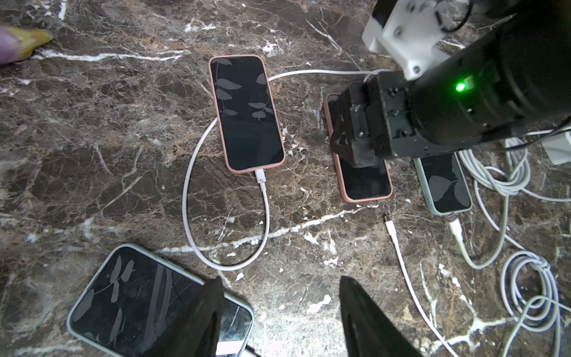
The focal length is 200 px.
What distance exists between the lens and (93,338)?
0.170 metres

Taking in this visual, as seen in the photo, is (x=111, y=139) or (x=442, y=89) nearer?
(x=442, y=89)

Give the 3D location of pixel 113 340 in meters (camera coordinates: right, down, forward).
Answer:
(-0.144, 0.136, 0.173)

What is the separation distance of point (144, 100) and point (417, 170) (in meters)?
0.380

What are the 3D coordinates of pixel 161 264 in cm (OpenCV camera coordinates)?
(-11.6, 8.3, 19.4)

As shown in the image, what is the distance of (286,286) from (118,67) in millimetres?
316

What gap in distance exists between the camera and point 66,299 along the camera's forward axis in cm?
17.8

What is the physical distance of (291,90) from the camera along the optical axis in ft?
0.959

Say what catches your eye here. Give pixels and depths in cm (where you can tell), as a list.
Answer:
- mint-cased phone (132, 294): 18.3 cm
- pale green phone (445, 182): 29.3 cm
- loose white cable plug (388, 220)

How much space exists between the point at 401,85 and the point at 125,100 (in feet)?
0.959

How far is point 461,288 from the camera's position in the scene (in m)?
0.264

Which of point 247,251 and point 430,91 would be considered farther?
point 247,251

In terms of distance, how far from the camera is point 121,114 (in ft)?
0.761

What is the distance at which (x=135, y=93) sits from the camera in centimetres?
24.2

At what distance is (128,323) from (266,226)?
14.7 centimetres

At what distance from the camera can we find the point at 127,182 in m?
0.214

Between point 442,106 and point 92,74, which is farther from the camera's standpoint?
point 92,74

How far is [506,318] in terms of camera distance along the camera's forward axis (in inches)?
10.46
